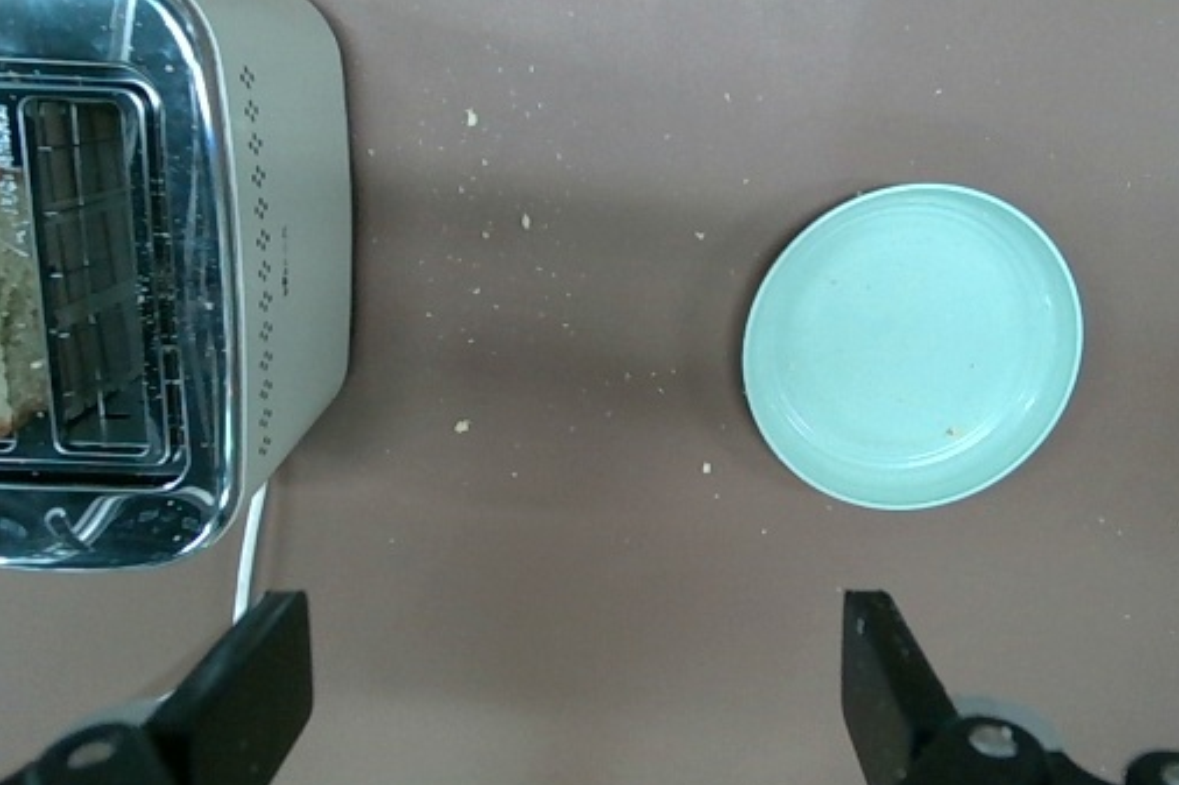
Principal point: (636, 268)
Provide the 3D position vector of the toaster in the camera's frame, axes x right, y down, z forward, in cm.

(-17.1, -6.2, 32.2)

